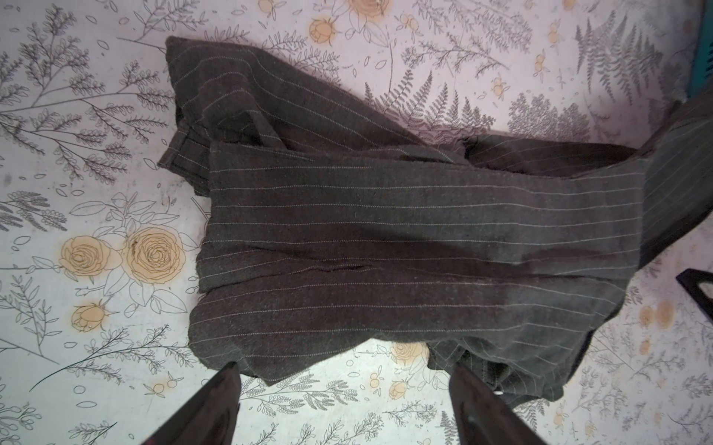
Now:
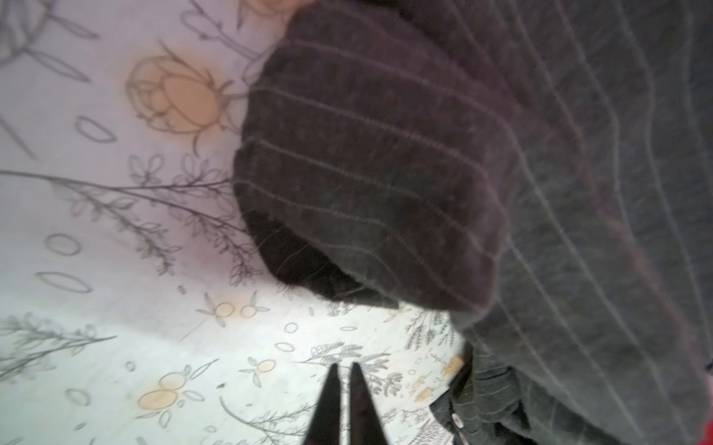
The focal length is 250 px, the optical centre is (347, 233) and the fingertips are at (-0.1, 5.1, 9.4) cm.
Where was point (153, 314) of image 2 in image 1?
[126, 404]
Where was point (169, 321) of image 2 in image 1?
[136, 405]
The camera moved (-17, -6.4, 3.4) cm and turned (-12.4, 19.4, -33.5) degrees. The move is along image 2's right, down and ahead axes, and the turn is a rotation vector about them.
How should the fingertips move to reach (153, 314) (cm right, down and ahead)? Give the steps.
Same point in image 1: (126, 404)
Lens distortion: small
Corrected for the turn = (126, 404) rotated by (12.4, -19.4, 33.5) degrees = (-154, 165)
Disparity in x = -154 - 153 = -307 px
Pixels from centre = -154 - 347 = -501 px
Depth = (focal length · move right - pixels from centre · move ahead) / disparity = (250 · (-17) - (-501) · 3.4) / (-307) = (-4250 - (-1703.4)) / (-307) = -2546.6 / (-307) = 8.3 cm
Right of the camera ≈ -6.5 cm
Down from the camera ≈ 2.5 cm
Offset = (right, down, depth) - fingertips = (-6.5, 2.5, 8.3) - (-0.1, 5.1, 9.4) = (-6.4, -2.6, -1.1) cm
Between the fingers? no
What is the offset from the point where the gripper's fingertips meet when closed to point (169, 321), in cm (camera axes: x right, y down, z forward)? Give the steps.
Same point in image 1: (136, 405)
Lens distortion: small
Corrected for the turn = (136, 405) rotated by (12.4, -19.4, 33.5) degrees = (-132, 175)
Disparity in x = -132 - 169 = -301 px
Pixels from centre = -132 - 347 = -479 px
Depth = (focal length · move right - pixels from centre · move ahead) / disparity = (250 · (-17) - (-479) · 3.4) / (-301) = (-4250 - (-1628.6)) / (-301) = -2621.4 / (-301) = 8.7 cm
Right of the camera ≈ -6.2 cm
Down from the camera ≈ 2.9 cm
Offset = (right, down, depth) - fingertips = (-6.2, 2.9, 8.7) - (-0.1, 5.1, 9.4) = (-6.1, -2.2, -0.7) cm
Between the fingers? no
